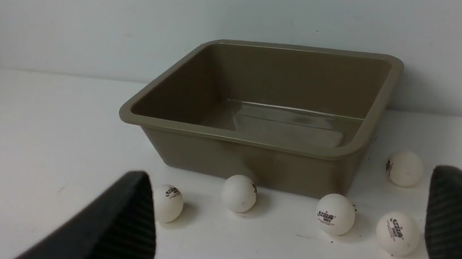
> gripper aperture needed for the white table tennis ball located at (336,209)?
Best guess: 38 mm.
